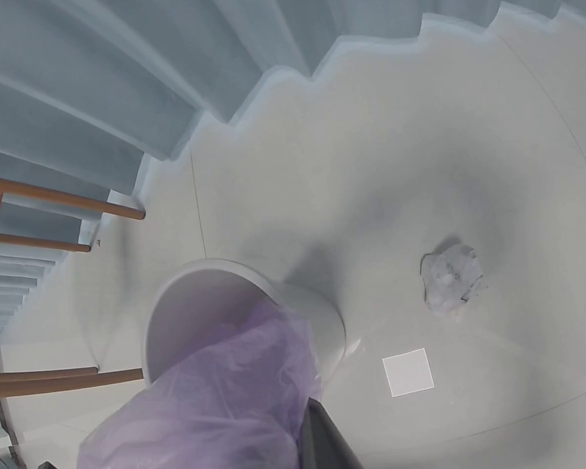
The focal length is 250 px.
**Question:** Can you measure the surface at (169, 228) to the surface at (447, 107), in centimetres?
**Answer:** Approximately 67.4 centimetres

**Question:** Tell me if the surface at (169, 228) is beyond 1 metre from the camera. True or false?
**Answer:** False

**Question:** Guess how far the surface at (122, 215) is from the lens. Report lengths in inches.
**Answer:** Approximately 24.1 inches

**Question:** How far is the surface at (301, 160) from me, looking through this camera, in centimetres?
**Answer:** Approximately 50.9 centimetres

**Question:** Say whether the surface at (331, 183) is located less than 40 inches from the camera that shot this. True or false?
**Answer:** True

